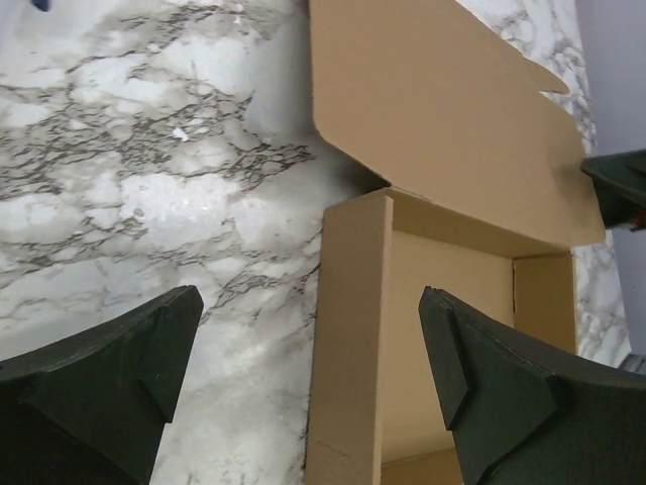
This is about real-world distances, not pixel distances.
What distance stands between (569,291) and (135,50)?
40.6 centimetres

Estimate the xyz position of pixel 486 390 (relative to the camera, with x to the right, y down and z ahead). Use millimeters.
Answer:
(39, 35, 95)

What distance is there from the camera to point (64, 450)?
3.00 inches

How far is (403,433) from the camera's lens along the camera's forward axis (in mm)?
308

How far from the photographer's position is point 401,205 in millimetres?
259

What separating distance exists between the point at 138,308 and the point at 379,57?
8.48 inches

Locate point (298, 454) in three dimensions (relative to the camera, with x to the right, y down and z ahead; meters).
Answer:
(-0.018, 0.133, 0.252)

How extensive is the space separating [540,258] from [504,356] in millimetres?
370

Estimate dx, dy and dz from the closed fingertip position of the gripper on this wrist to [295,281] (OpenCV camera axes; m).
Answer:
(-0.014, 0.003, 0.110)

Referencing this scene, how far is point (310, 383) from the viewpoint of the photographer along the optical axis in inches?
10.30

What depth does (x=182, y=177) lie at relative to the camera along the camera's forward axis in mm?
218

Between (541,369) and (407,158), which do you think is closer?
(541,369)

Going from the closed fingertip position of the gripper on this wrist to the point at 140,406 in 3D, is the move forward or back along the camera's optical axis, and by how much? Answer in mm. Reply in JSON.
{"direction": "back", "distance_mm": 42}

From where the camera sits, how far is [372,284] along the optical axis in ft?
0.749

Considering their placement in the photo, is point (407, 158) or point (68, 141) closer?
point (68, 141)

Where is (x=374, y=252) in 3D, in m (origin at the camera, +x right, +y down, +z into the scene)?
(0.028, 0.003, 0.230)

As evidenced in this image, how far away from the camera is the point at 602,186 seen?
443 mm

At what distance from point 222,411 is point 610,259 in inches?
25.20

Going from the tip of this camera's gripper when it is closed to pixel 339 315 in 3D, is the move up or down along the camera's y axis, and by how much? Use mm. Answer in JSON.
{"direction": "down", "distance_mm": 24}

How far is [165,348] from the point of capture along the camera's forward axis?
122mm

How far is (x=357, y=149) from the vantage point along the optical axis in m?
0.221

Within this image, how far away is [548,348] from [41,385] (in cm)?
10.4

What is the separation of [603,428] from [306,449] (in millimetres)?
234

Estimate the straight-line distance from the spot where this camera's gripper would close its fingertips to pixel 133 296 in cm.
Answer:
10.4

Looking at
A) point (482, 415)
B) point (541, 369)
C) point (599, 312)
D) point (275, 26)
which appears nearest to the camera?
point (541, 369)

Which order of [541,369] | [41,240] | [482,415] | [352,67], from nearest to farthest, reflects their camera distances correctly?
[541,369]
[482,415]
[41,240]
[352,67]
